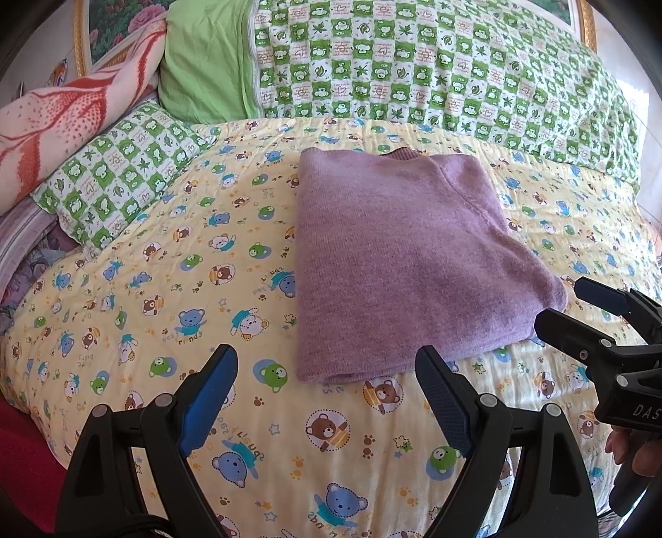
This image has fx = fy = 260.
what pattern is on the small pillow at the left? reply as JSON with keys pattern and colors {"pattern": "checkered with cartoon prints", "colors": ["green", "white"]}
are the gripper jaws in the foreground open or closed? open
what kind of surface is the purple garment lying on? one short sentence It's lying on a bed with a pale yellow cartoon-print cover.
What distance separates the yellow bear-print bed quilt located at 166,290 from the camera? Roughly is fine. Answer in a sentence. The range from the camera to the yellow bear-print bed quilt located at 166,290 is 24 cm.
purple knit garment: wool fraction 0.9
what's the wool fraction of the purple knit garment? 0.9
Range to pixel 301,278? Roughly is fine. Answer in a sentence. Measured from the camera, pixel 301,278 is 19 cm away.
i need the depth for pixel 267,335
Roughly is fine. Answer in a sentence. The z-distance from the camera to pixel 267,335 is 21 cm.
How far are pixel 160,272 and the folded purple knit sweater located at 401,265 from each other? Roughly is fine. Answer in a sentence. From pixel 160,272 to the folded purple knit sweater located at 401,265 it is 27 cm.
